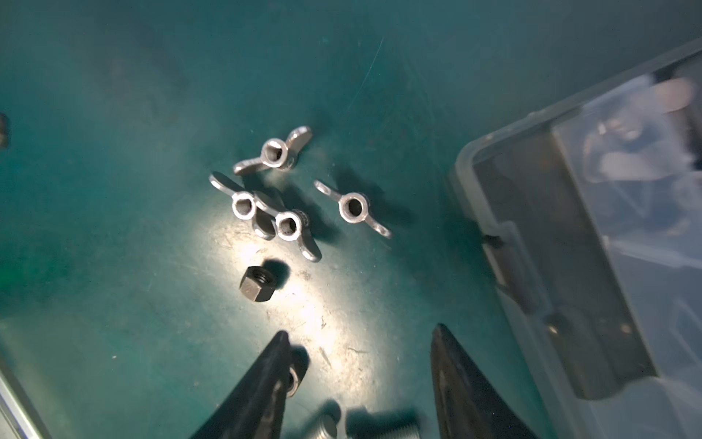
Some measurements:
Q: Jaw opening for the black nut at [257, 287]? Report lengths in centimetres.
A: 2.1 cm.
